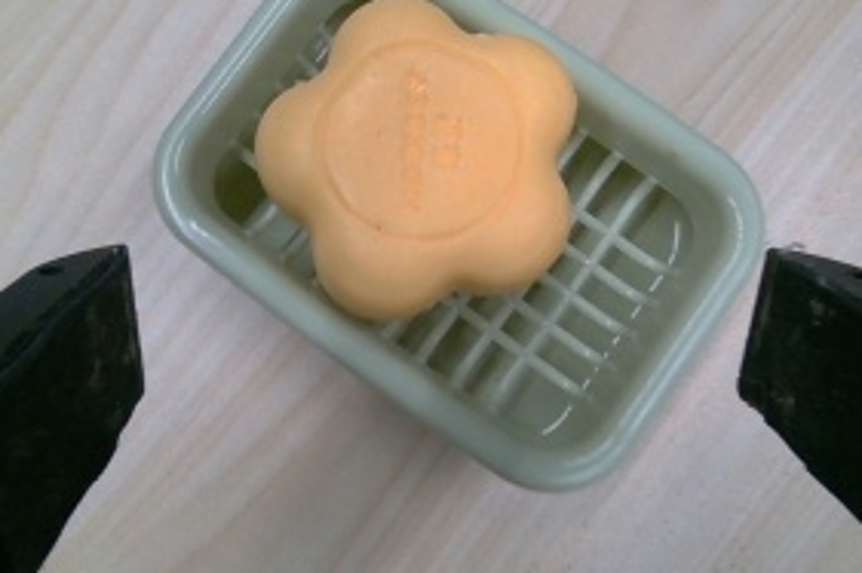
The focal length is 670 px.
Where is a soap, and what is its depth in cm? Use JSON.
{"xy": [415, 157], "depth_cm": 11.9}
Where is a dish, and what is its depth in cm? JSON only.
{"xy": [648, 166], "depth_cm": 15.0}
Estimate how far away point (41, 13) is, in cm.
18.5
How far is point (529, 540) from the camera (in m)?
0.166
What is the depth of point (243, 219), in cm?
16.3
